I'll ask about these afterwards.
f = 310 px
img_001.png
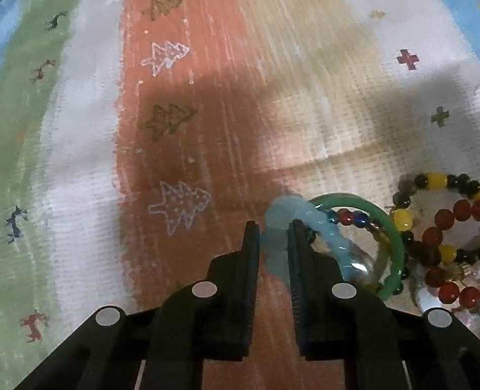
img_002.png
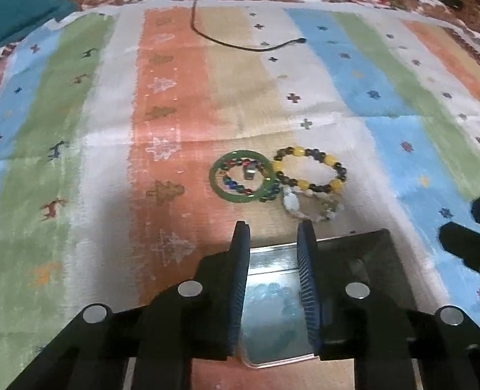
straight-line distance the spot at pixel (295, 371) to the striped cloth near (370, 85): 442 millimeters
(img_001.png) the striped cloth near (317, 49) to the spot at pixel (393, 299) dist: 186 millimeters
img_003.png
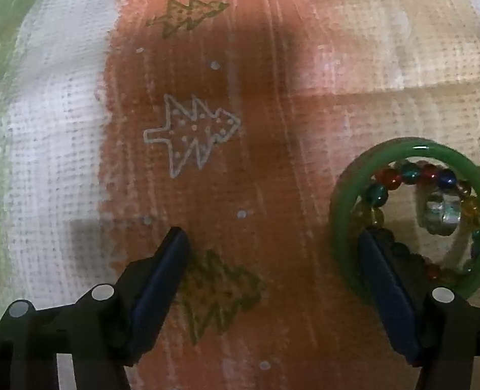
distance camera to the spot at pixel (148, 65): 130 millimeters
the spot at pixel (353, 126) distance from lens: 121 millimeters
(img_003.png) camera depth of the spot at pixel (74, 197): 125 millimeters
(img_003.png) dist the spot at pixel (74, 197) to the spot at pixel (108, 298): 66 millimeters
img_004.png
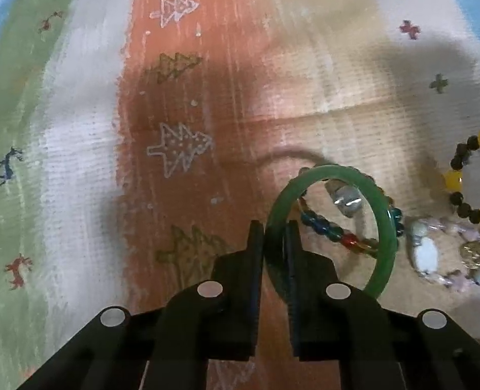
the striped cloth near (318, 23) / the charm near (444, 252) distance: 188 millimeters
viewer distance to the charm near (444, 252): 160 millimeters
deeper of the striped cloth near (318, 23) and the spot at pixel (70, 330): the striped cloth near (318, 23)
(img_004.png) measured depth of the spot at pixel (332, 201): 177 millimeters
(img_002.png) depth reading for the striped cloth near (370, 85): 467 millimeters
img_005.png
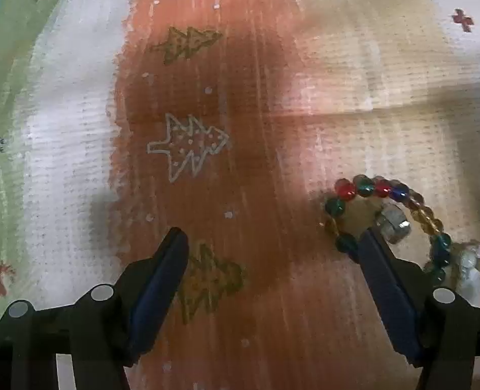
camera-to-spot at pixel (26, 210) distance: 152 millimeters
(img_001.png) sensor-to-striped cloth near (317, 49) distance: 216 millimeters
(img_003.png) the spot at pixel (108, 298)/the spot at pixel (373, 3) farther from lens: the spot at pixel (373, 3)
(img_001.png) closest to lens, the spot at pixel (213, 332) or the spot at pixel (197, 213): the spot at pixel (213, 332)
